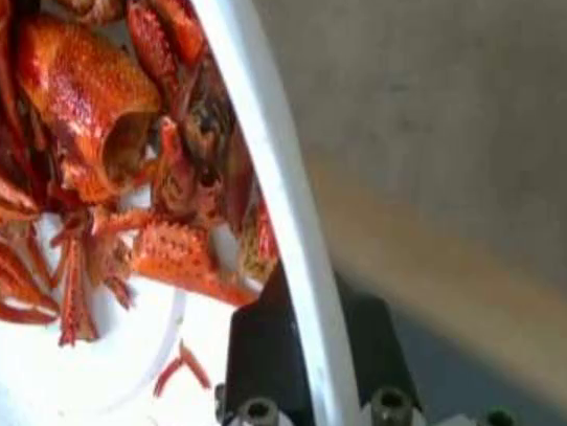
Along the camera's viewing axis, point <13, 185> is 154mm out.
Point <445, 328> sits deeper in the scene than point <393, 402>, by 153mm.
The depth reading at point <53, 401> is 187mm.
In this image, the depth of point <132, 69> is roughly 145mm.
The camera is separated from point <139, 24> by 142mm.
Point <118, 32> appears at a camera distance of 148mm.
